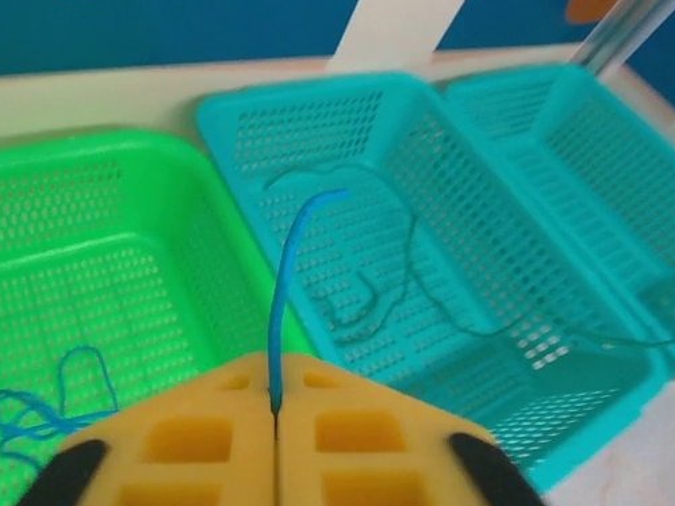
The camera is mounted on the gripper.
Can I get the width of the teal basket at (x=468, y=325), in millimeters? About 359 mm.
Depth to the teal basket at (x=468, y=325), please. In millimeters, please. The depth is 491 mm.
